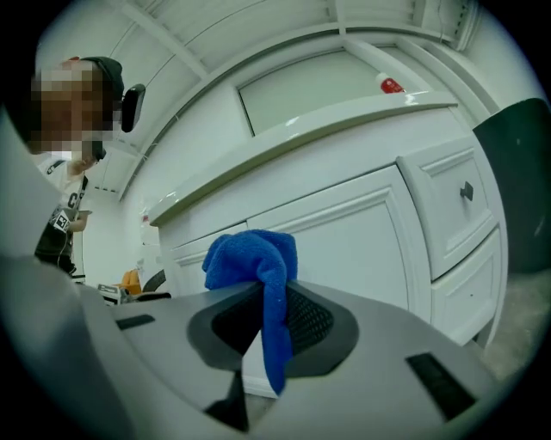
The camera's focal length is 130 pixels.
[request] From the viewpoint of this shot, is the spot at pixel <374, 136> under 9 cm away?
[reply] Nope.
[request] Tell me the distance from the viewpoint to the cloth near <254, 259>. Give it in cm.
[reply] Around 10.0 cm.
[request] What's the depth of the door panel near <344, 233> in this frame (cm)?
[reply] Around 19.4 cm.
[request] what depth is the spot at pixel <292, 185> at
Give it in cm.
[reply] Around 22.5 cm.
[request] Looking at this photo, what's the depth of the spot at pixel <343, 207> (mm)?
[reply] Around 196 mm.
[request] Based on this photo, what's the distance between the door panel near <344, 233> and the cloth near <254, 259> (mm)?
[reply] Around 160 mm.
